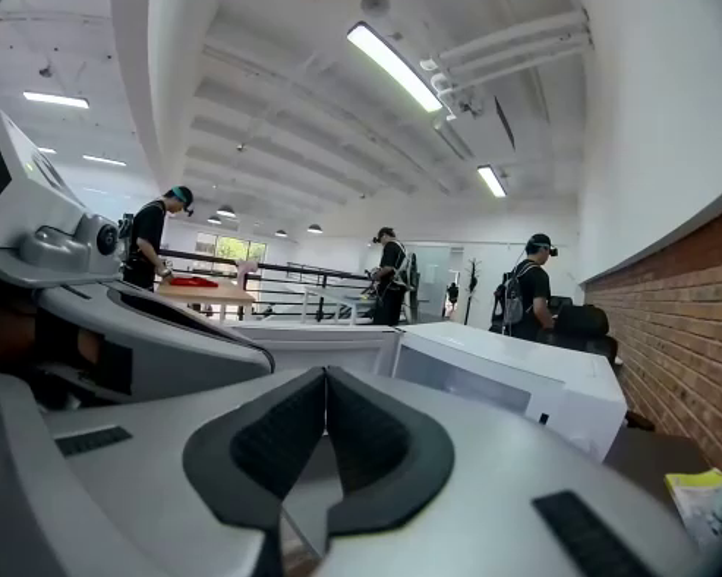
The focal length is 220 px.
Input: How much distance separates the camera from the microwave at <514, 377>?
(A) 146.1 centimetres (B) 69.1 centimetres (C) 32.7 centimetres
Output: (C)
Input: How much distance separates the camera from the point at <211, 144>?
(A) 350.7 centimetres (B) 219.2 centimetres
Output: (A)
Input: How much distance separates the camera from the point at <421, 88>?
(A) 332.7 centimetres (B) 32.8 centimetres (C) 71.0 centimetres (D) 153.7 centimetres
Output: (D)
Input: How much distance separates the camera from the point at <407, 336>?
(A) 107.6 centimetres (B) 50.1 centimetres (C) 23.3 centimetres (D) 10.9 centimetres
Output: (B)
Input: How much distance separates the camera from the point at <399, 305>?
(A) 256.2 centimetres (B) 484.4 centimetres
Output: (A)
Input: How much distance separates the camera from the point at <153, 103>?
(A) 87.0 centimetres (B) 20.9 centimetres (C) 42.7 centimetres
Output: (A)
